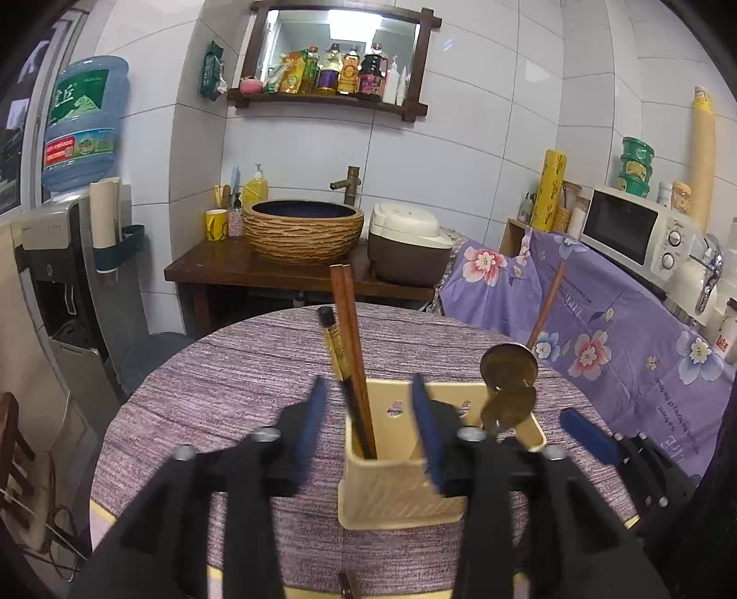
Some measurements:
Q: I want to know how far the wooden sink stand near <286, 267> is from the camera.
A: 75.1 centimeters.
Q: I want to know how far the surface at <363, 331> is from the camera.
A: 52.7 centimeters.
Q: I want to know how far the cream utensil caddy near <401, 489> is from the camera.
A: 16.3 centimeters.
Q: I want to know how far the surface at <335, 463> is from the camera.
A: 28.5 centimeters.
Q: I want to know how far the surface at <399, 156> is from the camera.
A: 100.4 centimeters.
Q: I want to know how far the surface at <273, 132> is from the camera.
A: 89.5 centimeters.
